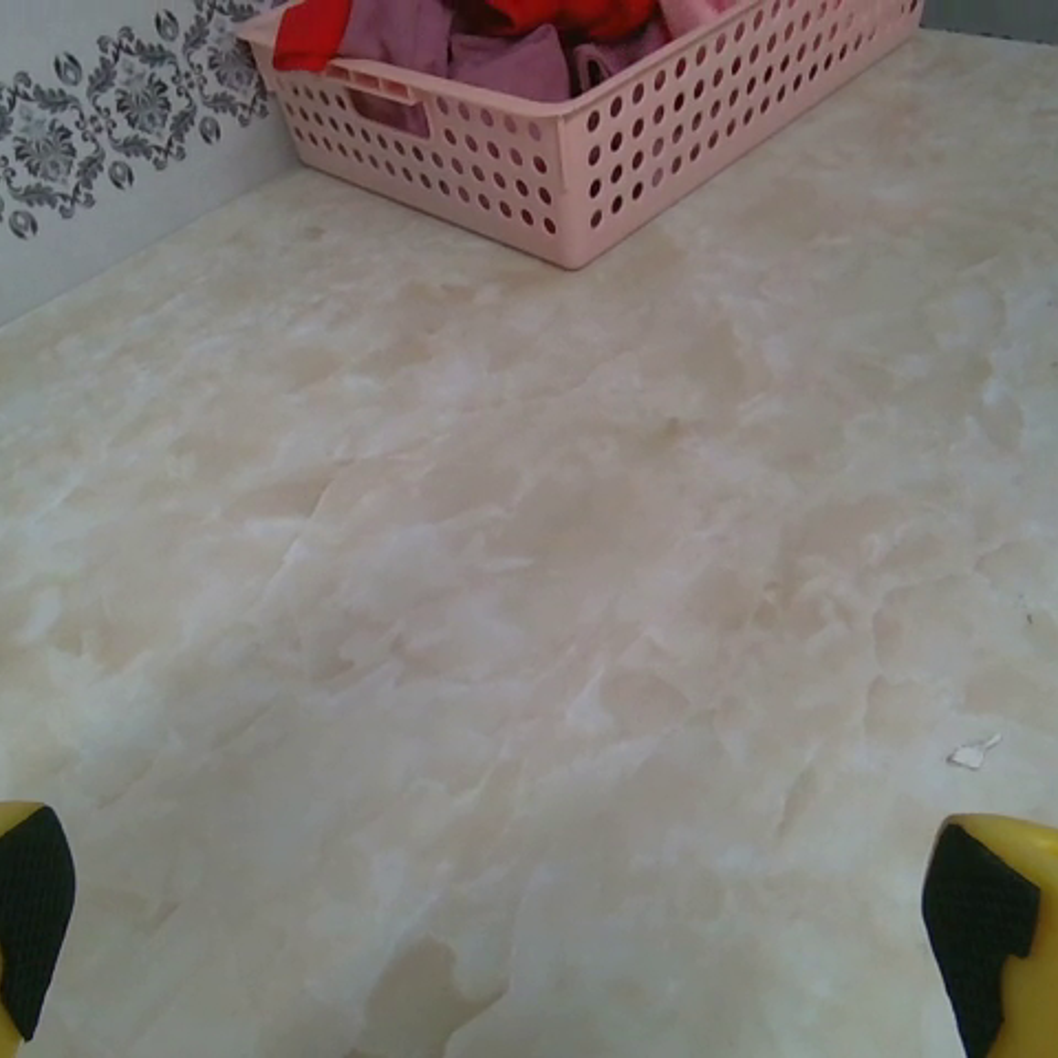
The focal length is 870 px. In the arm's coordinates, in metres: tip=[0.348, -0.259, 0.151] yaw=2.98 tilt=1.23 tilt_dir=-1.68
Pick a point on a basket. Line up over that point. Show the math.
Basket: at (554, 181)
Where the gripper would land: below the picture
Error right in the picture ≈ 0.014 m
Error up in the picture ≈ 0.328 m
Picture right, in the arm's axes = (cos(yaw), sin(yaw)) = (cos(2.98), sin(2.98)) = (-0.987, 0.161)
Picture up, in the arm's axes = (-sin(yaw), cos(yaw)) = (-0.161, -0.987)
Move = error right × picture right + error up × picture up = 0.014 × (-0.987, 0.161) + 0.328 × (-0.161, -0.987) = (-0.067, -0.321) m
Target = tip + move = (0.348, -0.259) + (-0.067, -0.321) = (0.281, -0.580) m
Length of the move = √((-0.067)² + (-0.321)²) = 0.328 m
Lined up already (within 0.02 m)? 0.328 ≥ 0.02, so no
